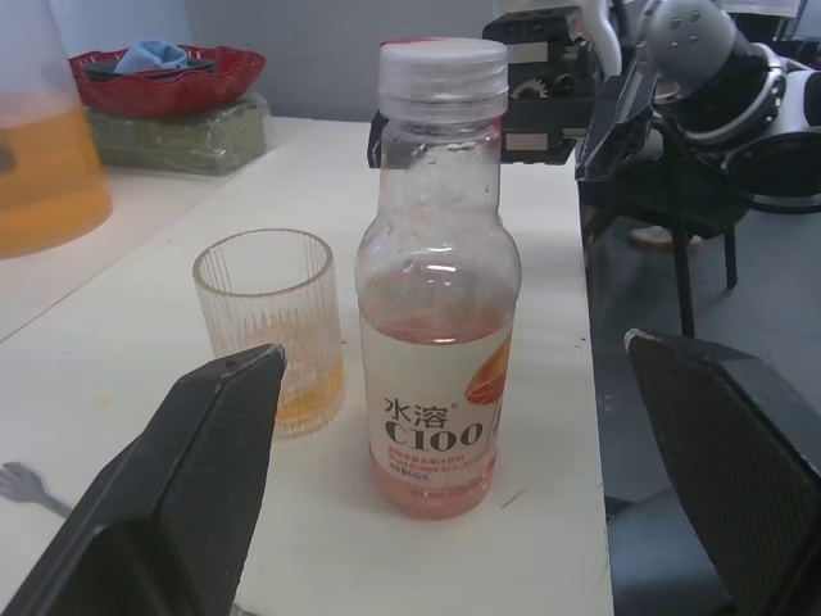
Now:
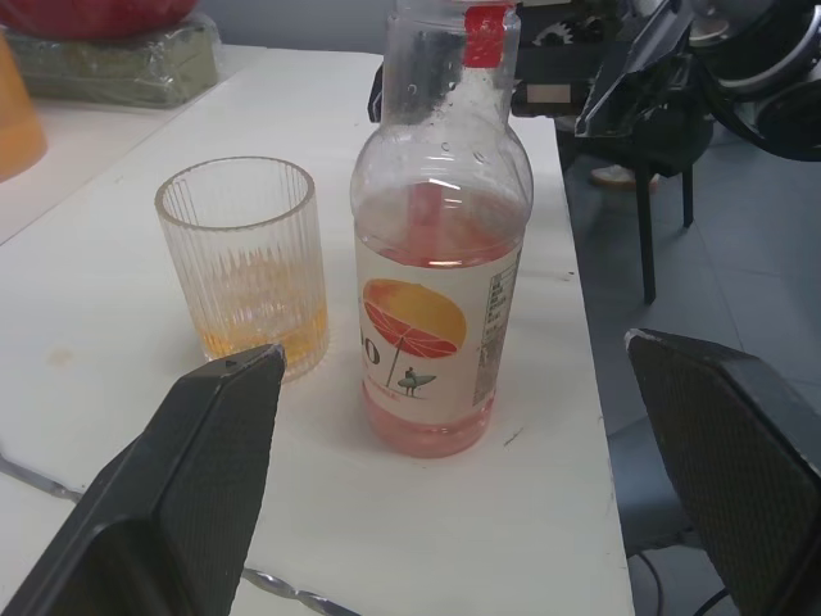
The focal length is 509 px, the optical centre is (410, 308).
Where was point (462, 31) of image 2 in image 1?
[445, 140]
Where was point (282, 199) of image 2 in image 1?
[305, 267]
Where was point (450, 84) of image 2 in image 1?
[440, 182]
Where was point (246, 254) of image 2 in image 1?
[268, 317]
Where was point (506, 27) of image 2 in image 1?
[488, 138]
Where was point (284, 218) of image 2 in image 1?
[301, 287]
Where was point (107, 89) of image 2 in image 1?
[167, 159]
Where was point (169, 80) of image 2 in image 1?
[222, 151]
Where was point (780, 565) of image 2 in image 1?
on the gripper
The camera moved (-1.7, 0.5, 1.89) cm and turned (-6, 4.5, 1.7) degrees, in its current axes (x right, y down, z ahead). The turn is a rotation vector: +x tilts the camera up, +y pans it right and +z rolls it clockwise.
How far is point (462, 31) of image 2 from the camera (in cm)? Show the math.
In image 1: (445, 140)
Lens distortion: small
Corrected for the turn = (445, 140) rotated by (6, -4.5, -1.7) degrees = (400, 79)
Disparity in x = 400 − 462 = -62 px
Pixels from centre = 400 − 410 = -10 px
Depth = (focal length × move right − pixels from centre × move ahead) ÷ disparity = (509 × (-1.7) − (-10) × 1.89) ÷ (-62) = (-865.3 − (-18.9)) ÷ (-62) = -846.4 ÷ (-62) = 13.7 cm
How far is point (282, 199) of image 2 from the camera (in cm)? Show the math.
In image 1: (305, 267)
Lens distortion: small
Corrected for the turn = (305, 267) rotated by (6, -4.5, -1.7) degrees = (259, 215)
Disparity in x = 259 − 282 = -23 px
Pixels from centre = 259 − 410 = -151 px
Depth = (focal length × move right − pixels from centre × move ahead) ÷ disparity = (509 × (-1.7) − (-151) × 1.89) ÷ (-23) = (-865.3 − (-285.39)) ÷ (-23) = -579.91 ÷ (-23) = 25.2 cm
